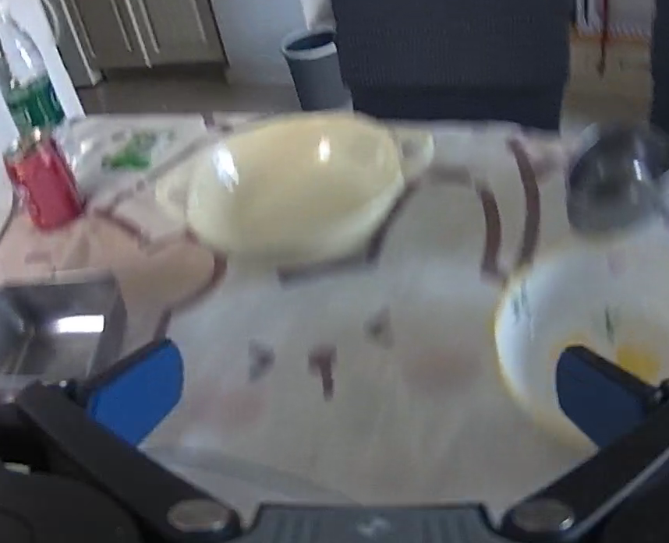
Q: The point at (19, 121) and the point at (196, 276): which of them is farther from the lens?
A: The point at (19, 121).
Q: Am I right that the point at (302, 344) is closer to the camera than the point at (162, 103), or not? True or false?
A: True.
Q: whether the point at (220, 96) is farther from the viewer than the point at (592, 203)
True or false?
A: True.
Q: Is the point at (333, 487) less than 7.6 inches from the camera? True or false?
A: False.
